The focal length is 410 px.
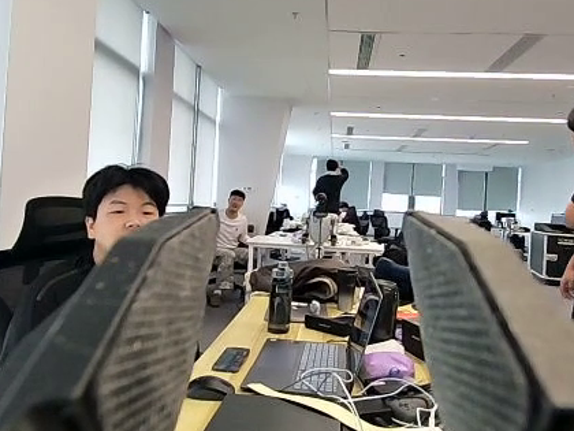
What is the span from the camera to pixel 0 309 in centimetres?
101.7

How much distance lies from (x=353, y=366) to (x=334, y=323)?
1.110ft

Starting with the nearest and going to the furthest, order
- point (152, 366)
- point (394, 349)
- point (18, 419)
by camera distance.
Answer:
point (18, 419) < point (152, 366) < point (394, 349)

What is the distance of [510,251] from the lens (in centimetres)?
6.9

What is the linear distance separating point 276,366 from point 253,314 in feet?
1.735

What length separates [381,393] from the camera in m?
0.883

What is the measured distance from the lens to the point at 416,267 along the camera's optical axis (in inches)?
3.59

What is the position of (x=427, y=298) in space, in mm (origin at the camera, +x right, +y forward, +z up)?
(29, 84, -17)

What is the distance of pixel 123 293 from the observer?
0.064 metres

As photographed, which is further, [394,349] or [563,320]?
[394,349]

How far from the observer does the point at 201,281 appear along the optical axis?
9.1 cm

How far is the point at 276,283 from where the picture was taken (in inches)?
54.41

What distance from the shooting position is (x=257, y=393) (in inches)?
35.93

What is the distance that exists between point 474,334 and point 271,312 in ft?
4.425

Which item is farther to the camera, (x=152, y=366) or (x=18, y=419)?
(x=152, y=366)

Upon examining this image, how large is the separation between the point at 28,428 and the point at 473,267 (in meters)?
0.063

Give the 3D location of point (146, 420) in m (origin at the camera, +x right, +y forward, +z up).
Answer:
(-0.022, 0.068, -0.033)

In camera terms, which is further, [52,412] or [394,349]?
[394,349]

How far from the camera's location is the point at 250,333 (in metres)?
1.354

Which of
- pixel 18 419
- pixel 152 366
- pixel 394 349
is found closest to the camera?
pixel 18 419

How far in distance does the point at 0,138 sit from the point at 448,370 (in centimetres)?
154.1

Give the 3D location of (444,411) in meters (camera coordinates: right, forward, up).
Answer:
(0.030, 0.077, -0.037)
